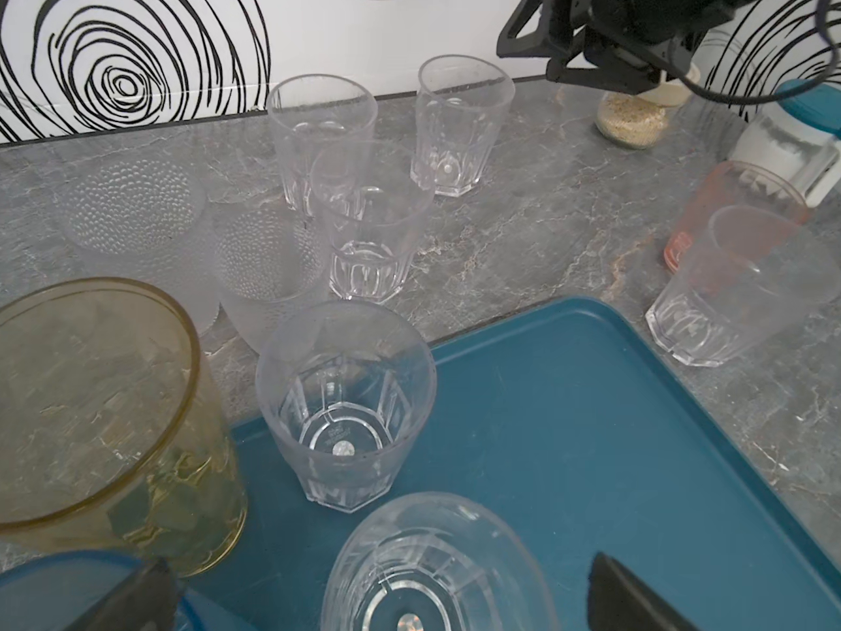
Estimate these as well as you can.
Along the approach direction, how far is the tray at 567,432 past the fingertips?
17.3 cm.

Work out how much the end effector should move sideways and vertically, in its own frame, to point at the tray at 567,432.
Right 12.8 cm, down 10.6 cm.

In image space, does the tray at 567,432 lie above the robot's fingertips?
Yes.

